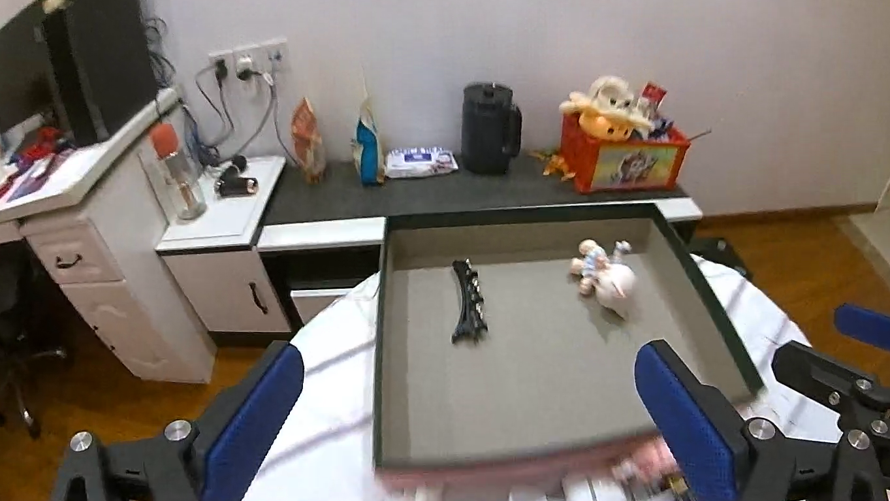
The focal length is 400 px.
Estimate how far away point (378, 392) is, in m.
0.245
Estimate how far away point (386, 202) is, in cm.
101.0
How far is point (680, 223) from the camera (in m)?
1.011
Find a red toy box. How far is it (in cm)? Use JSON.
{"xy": [633, 164], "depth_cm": 102.4}
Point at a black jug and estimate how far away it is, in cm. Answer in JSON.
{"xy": [492, 123], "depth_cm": 100.7}
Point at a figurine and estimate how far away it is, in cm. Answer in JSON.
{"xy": [607, 277], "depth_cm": 33.8}
